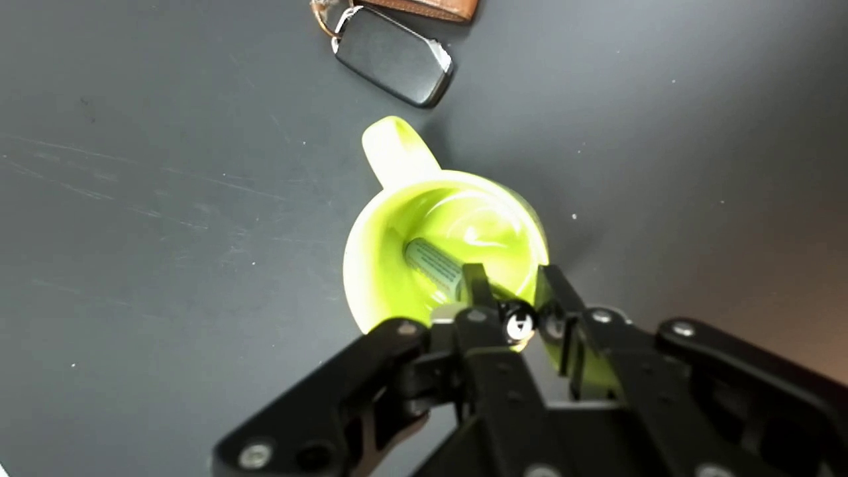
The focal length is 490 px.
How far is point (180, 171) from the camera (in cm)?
33.8
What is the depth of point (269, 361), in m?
0.339
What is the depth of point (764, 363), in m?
0.107
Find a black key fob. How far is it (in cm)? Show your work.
Position in the image: (401, 60)
Edge pixels: (336, 27), (446, 84)
Apparent size = sqrt((446 - 336)^2 + (84 - 27)^2) = 124 px
True size ≈ 7.5 cm
Distance from the camera = focal length * true size / apparent size = 490 * 7.5 / 124 = 29.6 cm
